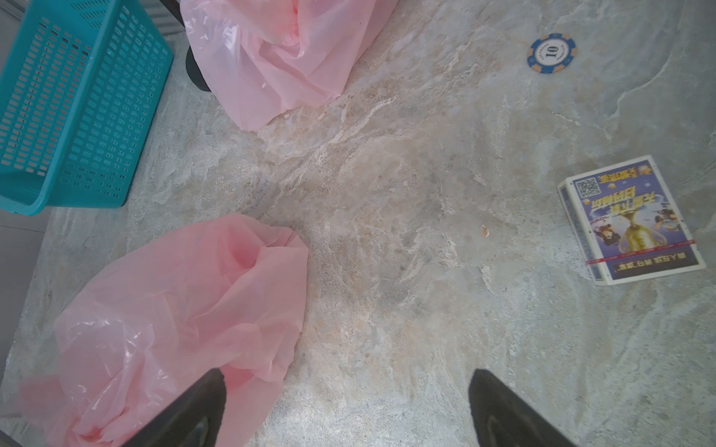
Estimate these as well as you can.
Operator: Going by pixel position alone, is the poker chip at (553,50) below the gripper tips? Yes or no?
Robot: No
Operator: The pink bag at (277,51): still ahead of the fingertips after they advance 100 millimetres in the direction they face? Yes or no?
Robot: Yes
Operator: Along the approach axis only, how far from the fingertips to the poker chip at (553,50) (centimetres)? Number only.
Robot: 25.3
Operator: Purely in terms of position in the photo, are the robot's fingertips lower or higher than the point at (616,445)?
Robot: Higher
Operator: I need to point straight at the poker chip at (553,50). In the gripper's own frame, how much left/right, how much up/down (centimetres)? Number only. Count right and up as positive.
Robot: 21.2, 13.2
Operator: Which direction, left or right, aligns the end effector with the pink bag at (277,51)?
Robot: left
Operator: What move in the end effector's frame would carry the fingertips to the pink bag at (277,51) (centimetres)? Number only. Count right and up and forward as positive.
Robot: -7.4, 12.9, 24.0
